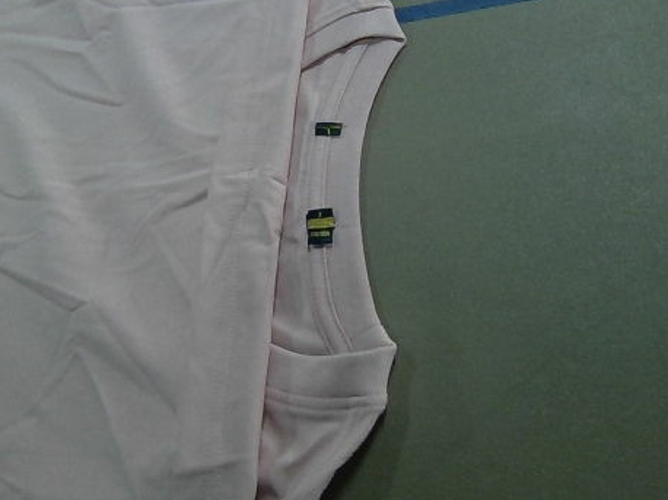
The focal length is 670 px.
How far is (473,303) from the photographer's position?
26.1 centimetres

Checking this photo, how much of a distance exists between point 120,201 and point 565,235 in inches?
8.11

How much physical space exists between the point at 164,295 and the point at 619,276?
0.618 feet

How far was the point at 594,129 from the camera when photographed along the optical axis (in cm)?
27.6

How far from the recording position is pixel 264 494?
0.254 meters

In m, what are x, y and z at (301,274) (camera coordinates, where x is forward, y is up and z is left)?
(0.287, -0.010, 0.014)

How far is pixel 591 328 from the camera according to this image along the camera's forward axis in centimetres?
24.5

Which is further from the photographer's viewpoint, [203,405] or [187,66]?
[187,66]

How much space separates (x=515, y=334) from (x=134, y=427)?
156 mm

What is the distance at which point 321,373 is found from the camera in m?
0.266

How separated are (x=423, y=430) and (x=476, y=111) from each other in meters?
0.139

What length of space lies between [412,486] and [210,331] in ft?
0.332

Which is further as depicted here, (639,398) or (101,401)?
(101,401)

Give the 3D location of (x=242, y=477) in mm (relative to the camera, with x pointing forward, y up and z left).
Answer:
(253, -84, 33)

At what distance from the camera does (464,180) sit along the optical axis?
0.283 m

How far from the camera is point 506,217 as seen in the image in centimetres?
27.1

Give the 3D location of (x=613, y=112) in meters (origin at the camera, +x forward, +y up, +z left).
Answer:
(0.276, 0.057, -0.116)

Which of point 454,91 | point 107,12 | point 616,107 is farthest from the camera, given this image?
point 107,12

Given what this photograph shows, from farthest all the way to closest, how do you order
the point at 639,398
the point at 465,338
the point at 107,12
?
the point at 107,12 > the point at 465,338 > the point at 639,398

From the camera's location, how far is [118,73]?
0.366 meters

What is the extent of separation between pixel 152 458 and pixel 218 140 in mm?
147

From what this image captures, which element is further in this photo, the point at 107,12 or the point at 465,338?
the point at 107,12

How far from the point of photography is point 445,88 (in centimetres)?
30.5
